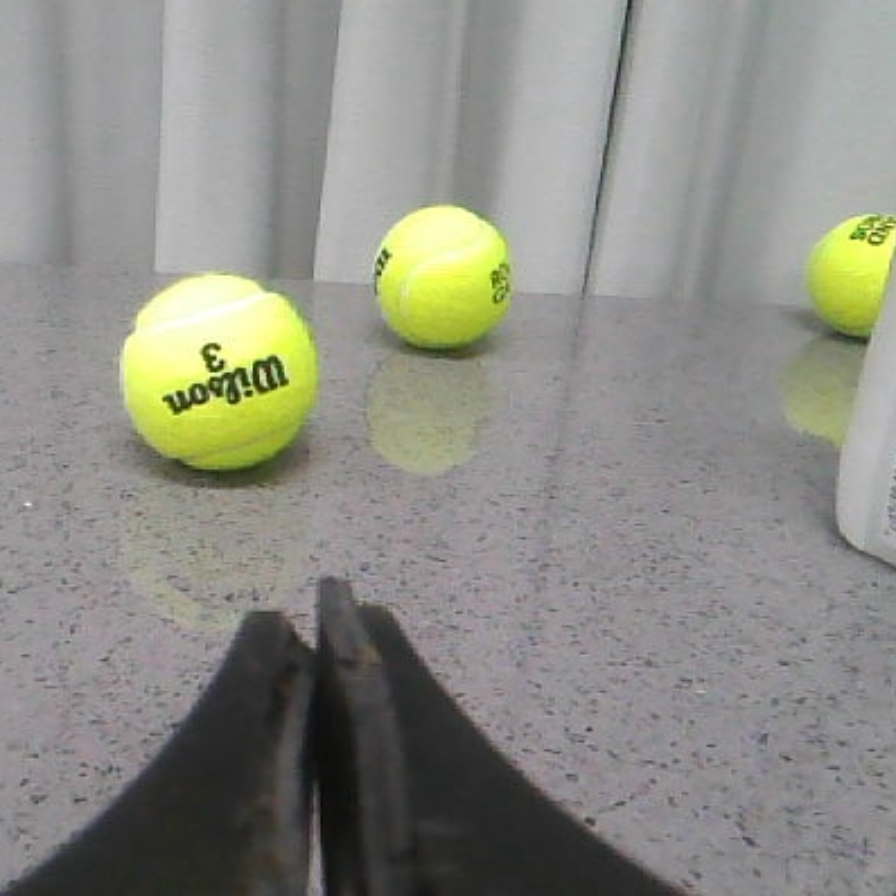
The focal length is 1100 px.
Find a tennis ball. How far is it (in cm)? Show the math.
Position in the image: (441, 267)
Endpoints: (442, 206), (442, 348)
Span in the image = 348 - 206 = 142 px
Real span ≈ 6.7 cm
Distance from the camera = focal length · real span / span in the image = 1100 · 6.7 / 142 = 51.9 cm
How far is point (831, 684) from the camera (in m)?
0.29
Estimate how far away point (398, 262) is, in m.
0.52
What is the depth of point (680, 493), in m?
0.40
